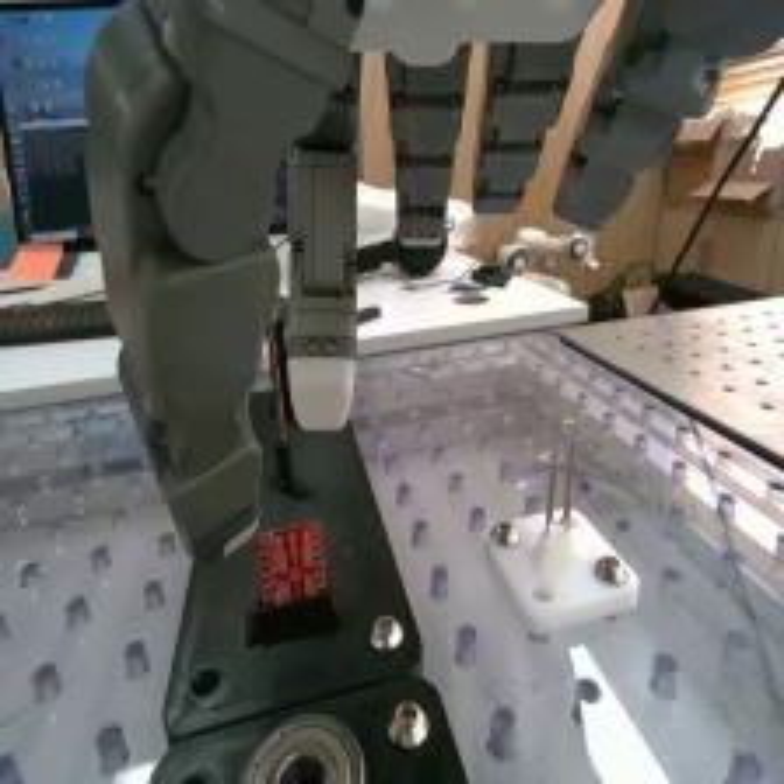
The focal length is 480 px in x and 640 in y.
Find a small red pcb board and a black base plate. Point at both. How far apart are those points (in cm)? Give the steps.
Small red pcb board: pixel (292, 561), depth: about 13.9 cm
Black base plate: pixel (218, 638), depth: about 13.6 cm
Gap across the image: about 2.6 cm
Depth gap = 13.9 - 13.6 = 0.3 cm
Total distance = sqrt(gap across the image^2 + depth gap^2) = sqrt(2.6^2 + 0.3^2) = 2.6 cm
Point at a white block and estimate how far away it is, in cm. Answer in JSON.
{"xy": [565, 575], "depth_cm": 15.1}
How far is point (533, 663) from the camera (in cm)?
13.5
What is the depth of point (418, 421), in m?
0.268
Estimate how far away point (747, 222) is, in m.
2.499
